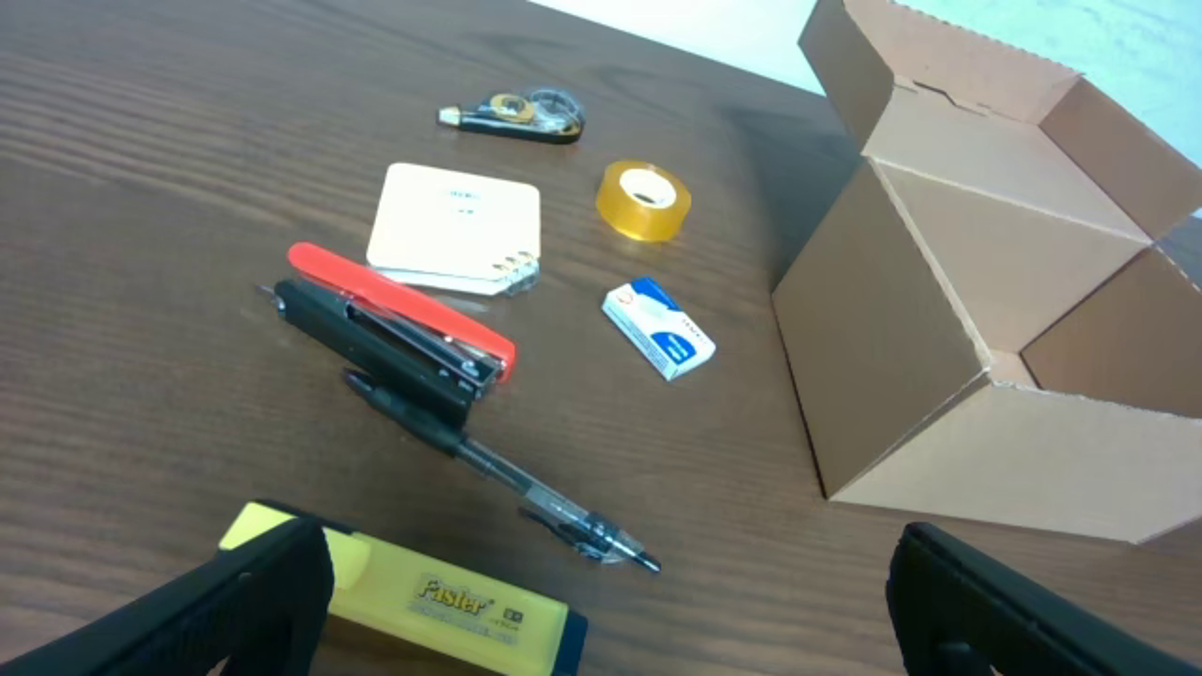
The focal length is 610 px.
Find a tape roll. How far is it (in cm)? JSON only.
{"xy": [645, 199], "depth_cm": 35.7}
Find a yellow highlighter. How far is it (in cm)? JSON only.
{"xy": [481, 620], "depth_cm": 19.1}
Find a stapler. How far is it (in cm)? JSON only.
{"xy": [432, 353], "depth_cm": 24.3}
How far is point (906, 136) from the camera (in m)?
0.328
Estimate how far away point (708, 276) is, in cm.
36.1
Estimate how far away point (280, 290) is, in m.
0.244
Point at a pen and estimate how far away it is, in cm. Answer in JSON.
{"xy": [594, 536], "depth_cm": 22.7}
